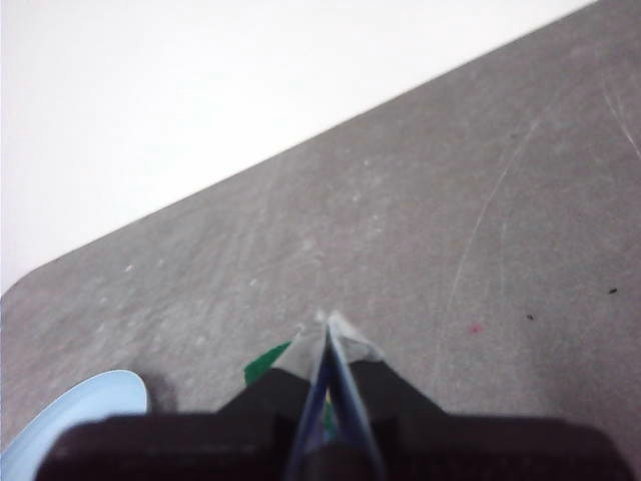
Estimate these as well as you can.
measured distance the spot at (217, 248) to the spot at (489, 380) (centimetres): 43.8
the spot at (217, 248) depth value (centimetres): 63.2
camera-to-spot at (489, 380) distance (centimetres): 28.5
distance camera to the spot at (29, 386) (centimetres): 58.8
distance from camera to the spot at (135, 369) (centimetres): 49.6
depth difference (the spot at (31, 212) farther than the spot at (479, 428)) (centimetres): 87.0
